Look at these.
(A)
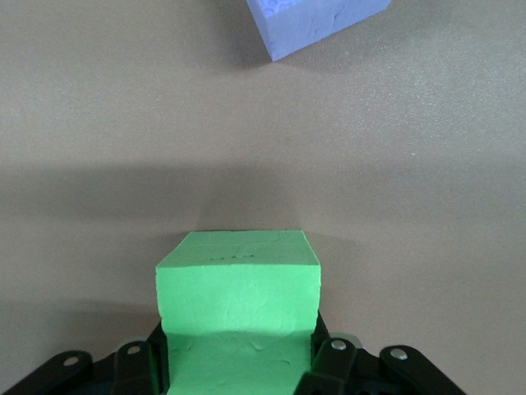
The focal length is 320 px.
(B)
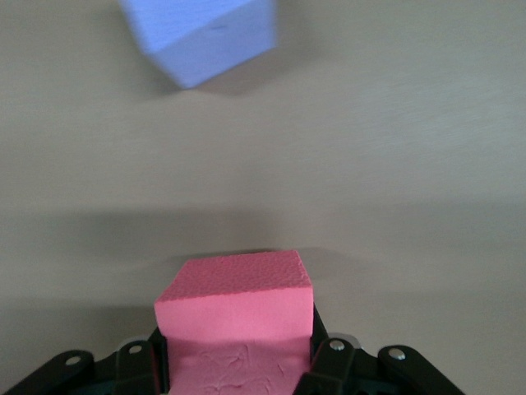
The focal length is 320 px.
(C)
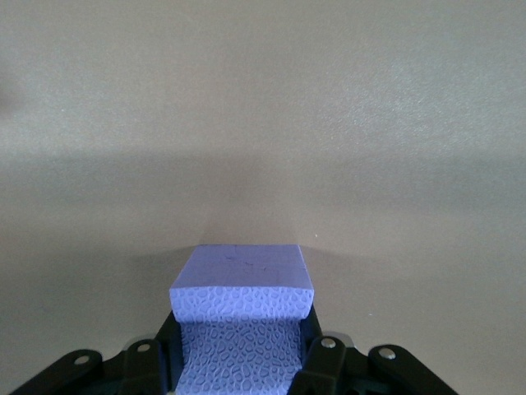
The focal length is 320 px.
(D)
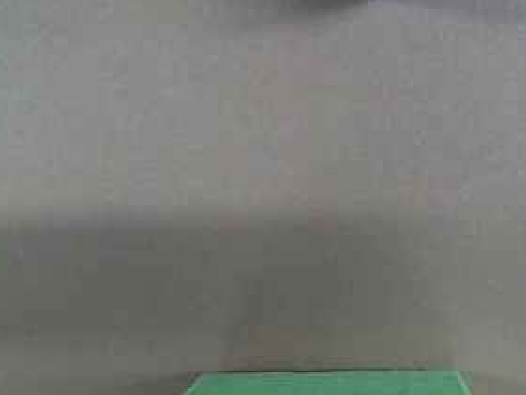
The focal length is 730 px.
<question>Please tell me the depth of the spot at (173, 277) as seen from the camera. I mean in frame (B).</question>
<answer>20.6 centimeters.</answer>
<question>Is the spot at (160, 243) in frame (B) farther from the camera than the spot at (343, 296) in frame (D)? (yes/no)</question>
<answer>Yes.</answer>
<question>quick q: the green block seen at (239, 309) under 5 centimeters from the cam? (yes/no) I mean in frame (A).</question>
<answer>No.</answer>
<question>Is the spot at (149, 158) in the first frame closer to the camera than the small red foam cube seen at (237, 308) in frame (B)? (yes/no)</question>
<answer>No.</answer>
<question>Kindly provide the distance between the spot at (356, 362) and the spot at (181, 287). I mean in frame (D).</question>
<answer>4.6 centimeters.</answer>
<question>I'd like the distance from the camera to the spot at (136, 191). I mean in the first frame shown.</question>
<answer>17.8 centimeters.</answer>
